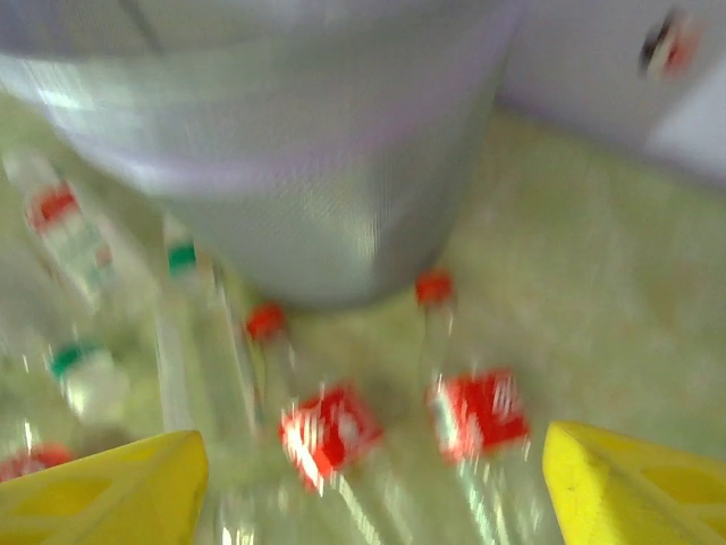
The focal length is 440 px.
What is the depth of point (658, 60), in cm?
34.5
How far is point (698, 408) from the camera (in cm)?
32.2
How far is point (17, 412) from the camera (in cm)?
36.4
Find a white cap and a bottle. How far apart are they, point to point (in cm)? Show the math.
White cap: at (28, 170), depth ≈ 41.0 cm
Bottle: at (472, 402), depth ≈ 27.9 cm
Difference in the image plane ≈ 42.3 cm
Depth difference = 41.0 - 27.9 = 13.1 cm
Distance = √(difference in the image plane² + depth difference²) = √(42.3² + 13.1²) = 44.3 cm
